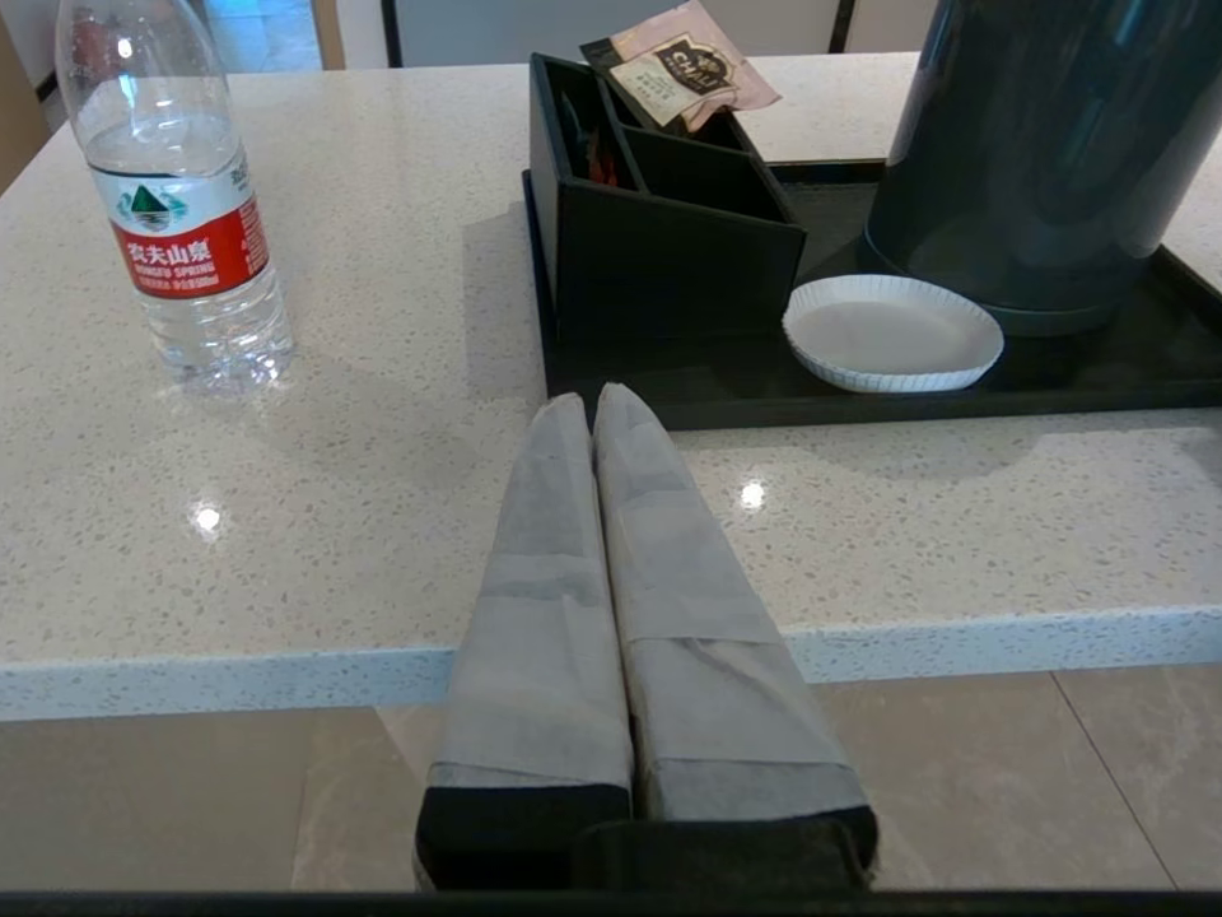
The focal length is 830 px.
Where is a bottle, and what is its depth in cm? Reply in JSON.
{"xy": [136, 59], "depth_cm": 27.2}
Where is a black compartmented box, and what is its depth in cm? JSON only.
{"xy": [685, 231], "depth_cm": 36.5}
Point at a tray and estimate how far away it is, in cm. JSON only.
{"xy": [1183, 354], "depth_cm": 41.4}
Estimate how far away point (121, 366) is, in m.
0.43
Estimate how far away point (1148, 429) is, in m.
0.38
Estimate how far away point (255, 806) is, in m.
0.89
